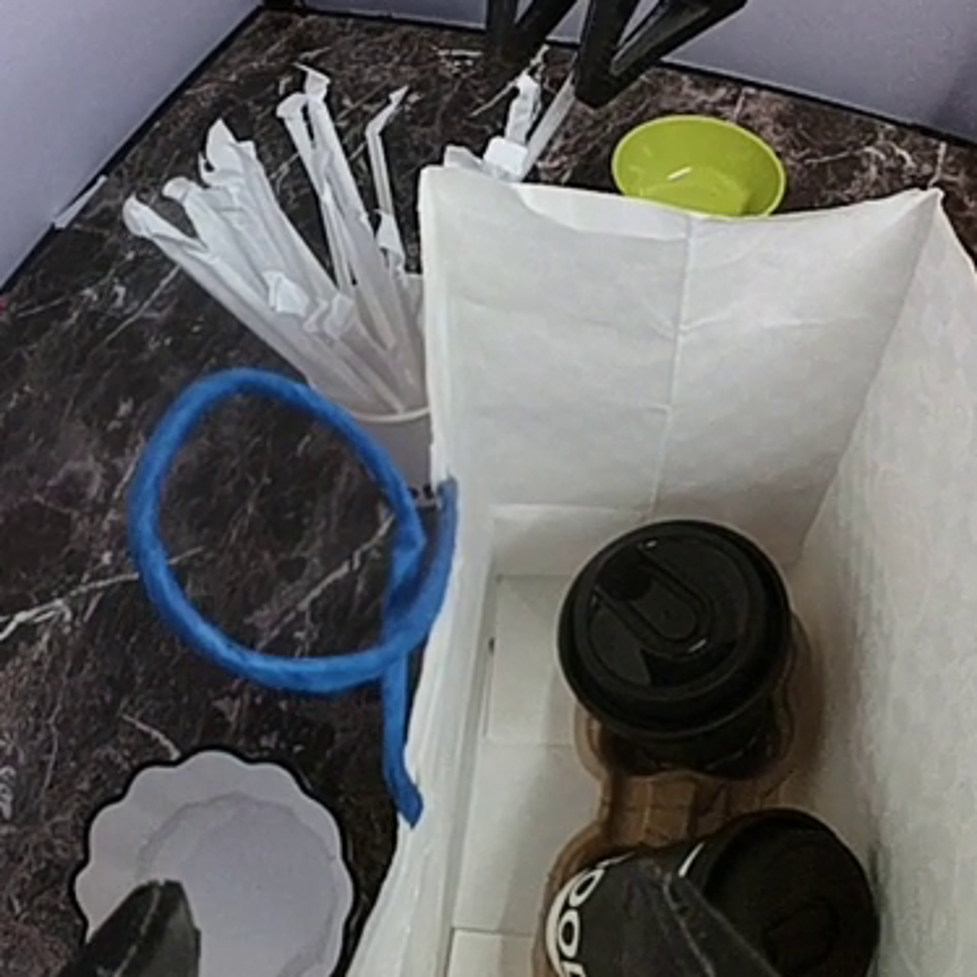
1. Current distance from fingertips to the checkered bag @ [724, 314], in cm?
20.9cm
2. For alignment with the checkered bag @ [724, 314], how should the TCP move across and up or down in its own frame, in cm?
9.6cm right and 2.1cm up
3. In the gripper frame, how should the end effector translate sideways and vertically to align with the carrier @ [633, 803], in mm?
102mm right and 197mm down
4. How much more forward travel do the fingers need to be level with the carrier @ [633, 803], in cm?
20.2cm
